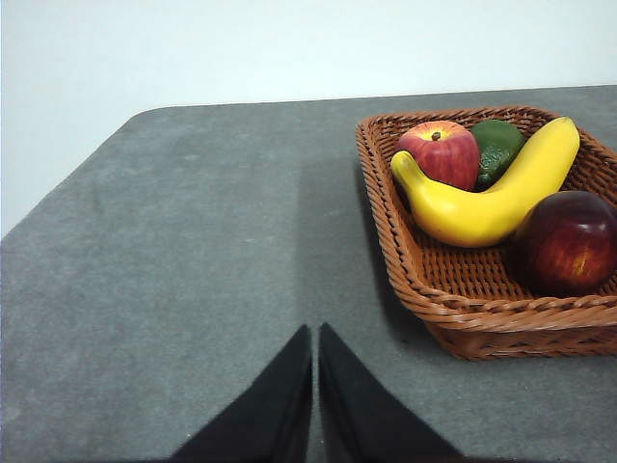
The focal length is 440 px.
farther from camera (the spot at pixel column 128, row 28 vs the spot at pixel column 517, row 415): spot at pixel column 128, row 28
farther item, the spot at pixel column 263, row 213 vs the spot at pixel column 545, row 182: spot at pixel column 263, row 213
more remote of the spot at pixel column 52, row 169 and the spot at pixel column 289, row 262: spot at pixel column 52, row 169
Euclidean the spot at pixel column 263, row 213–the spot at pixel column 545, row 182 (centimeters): 23.4
